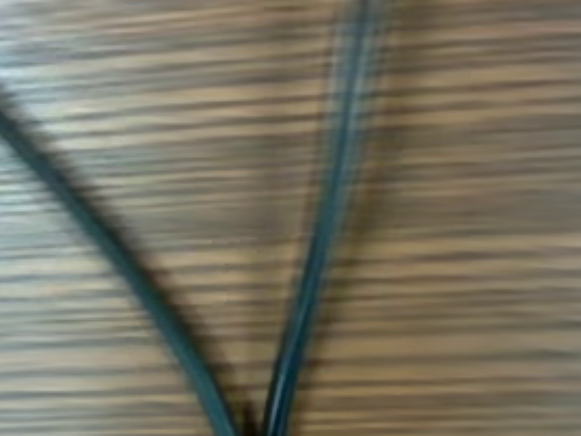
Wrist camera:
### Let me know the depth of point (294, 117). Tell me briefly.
Measured from the camera, point (294, 117) is 3.5 inches away.

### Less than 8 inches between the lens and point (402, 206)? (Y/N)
Y

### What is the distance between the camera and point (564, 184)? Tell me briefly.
Along the camera's viewing axis, point (564, 184) is 3.5 inches out.

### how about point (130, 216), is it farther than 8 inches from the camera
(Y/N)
N

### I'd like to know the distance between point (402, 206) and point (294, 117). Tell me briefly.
The Euclidean distance from point (402, 206) to point (294, 117) measures 0.7 inches.

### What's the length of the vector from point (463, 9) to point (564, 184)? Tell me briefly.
Measured in 3D, the distance from point (463, 9) to point (564, 184) is 1.0 inches.

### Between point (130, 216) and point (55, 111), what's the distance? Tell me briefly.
Measured point to point, point (130, 216) and point (55, 111) are 0.7 inches apart.

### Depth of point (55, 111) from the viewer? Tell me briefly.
The distance between the lens and point (55, 111) is 3.6 inches.

